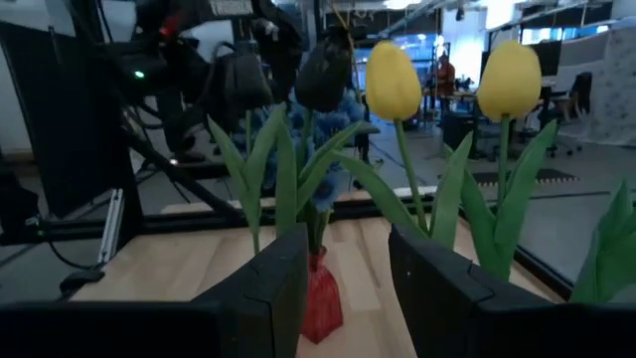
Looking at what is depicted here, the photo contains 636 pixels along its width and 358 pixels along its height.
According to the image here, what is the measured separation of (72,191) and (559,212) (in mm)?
4287

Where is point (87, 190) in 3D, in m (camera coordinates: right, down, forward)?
(-2.323, 0.099, 3.177)

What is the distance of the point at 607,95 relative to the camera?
4.234 m

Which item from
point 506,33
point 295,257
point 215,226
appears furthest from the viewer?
point 506,33

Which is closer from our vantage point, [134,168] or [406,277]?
[406,277]

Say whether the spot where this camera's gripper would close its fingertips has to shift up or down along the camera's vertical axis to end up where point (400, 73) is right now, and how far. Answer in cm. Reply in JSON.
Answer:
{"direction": "up", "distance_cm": 8.0}

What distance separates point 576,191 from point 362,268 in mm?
3378

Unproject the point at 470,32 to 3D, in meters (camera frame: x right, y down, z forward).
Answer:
(2.256, -2.237, 4.829)

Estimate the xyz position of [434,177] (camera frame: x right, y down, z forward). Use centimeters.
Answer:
(122.7, -3.2, 347.9)

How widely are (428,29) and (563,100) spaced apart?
6.980ft

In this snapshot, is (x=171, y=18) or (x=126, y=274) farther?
(x=126, y=274)

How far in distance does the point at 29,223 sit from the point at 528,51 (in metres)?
0.919

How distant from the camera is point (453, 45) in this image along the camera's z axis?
491.6 centimetres

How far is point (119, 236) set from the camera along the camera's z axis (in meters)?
0.647

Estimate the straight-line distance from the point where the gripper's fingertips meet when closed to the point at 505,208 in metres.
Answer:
0.129

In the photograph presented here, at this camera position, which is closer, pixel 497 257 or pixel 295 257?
pixel 295 257

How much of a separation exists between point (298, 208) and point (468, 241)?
0.473 metres

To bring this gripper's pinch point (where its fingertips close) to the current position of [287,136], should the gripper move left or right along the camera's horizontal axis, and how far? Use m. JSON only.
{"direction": "left", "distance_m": 0.033}

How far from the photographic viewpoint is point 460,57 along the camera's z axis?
4.932 meters

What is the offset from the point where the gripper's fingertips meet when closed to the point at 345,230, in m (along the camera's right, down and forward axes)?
(0.040, 0.085, 0.565)

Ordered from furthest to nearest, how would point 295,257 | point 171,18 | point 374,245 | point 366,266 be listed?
1. point 374,245
2. point 366,266
3. point 171,18
4. point 295,257

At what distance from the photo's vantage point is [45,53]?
9.140 feet

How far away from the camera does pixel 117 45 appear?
38.4 cm

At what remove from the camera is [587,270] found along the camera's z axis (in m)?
0.176

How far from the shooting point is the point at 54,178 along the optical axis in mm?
2802

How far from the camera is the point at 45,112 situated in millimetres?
2744

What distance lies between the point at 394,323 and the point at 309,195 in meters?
0.258
